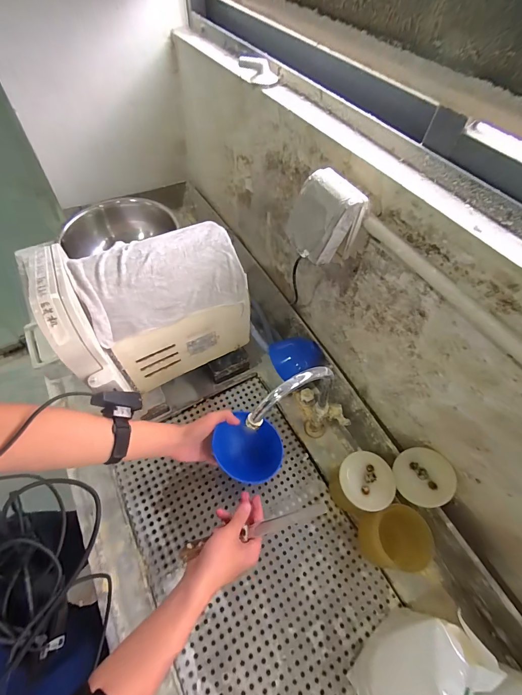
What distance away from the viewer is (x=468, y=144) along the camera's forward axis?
1.318 feet

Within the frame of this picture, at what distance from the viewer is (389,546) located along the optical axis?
55.9 centimetres

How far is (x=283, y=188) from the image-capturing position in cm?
66.1

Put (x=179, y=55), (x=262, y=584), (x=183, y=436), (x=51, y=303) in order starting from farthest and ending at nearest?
(x=179, y=55) → (x=262, y=584) → (x=183, y=436) → (x=51, y=303)

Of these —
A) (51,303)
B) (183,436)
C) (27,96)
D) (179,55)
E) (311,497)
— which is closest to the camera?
(51,303)

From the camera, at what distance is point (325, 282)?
0.69 m

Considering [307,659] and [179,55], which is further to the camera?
[179,55]

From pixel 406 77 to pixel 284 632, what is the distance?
866 mm

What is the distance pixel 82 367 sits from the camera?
0.47 metres

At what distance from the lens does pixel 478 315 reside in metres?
0.39

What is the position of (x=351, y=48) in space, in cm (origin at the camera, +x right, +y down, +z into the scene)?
(12.5, -41.5, 42.3)

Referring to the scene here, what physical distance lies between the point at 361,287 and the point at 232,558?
1.635ft

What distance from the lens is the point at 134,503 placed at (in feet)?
2.09

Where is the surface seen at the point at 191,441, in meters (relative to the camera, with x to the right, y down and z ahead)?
(-0.120, 0.162, 0.526)

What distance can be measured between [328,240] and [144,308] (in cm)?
32.9

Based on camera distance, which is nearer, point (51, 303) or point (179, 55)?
point (51, 303)

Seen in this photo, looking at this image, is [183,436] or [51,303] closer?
[51,303]

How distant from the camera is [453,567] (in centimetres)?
58.4

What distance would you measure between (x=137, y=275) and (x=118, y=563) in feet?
1.78

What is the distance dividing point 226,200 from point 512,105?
77.7 cm

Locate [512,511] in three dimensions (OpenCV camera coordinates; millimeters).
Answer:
(402, 262, 489)

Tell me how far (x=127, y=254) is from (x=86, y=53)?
0.86 metres

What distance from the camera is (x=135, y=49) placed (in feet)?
2.86
